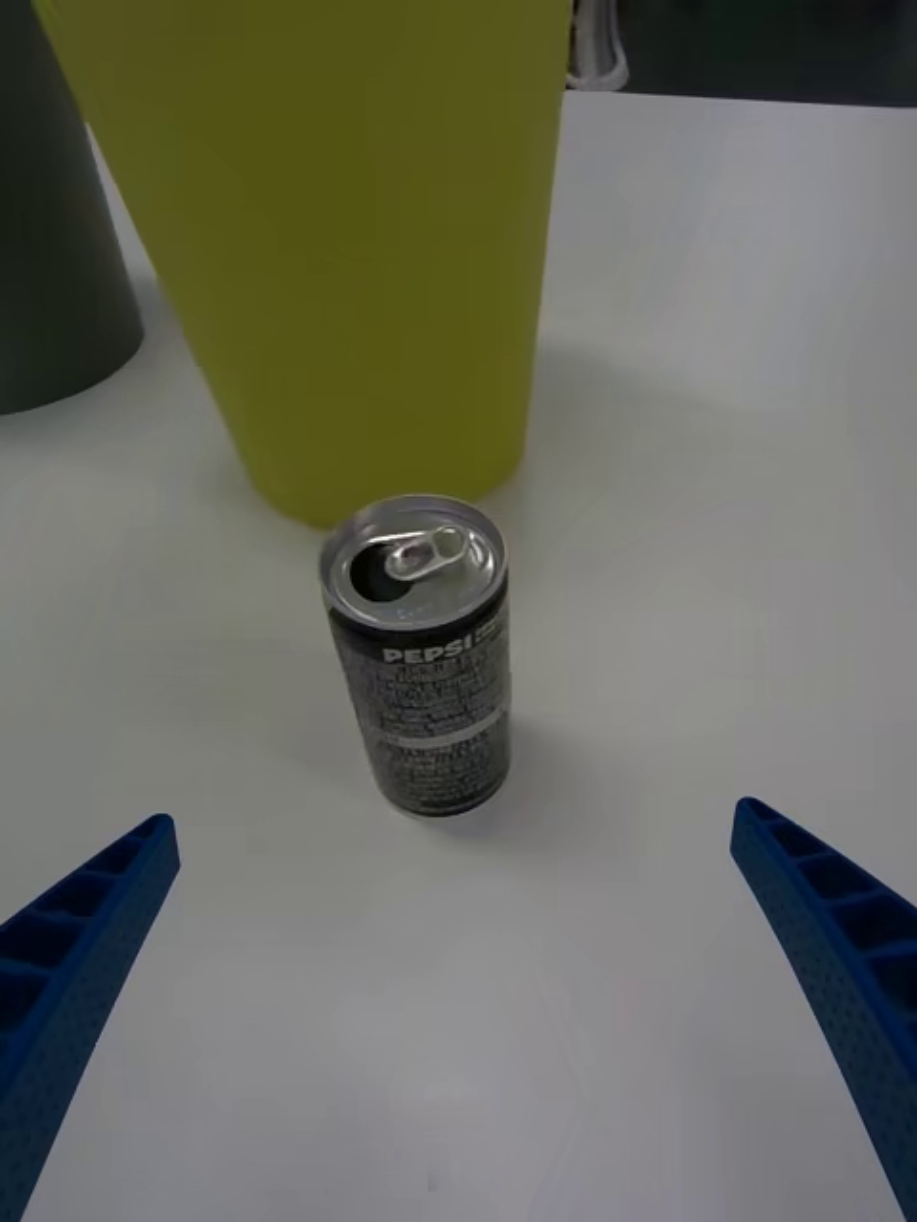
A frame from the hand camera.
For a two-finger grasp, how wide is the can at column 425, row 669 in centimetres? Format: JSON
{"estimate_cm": 4.9}
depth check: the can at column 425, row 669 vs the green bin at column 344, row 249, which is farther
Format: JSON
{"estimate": "green bin"}
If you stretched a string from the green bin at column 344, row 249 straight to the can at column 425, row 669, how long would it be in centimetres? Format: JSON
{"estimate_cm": 15.8}
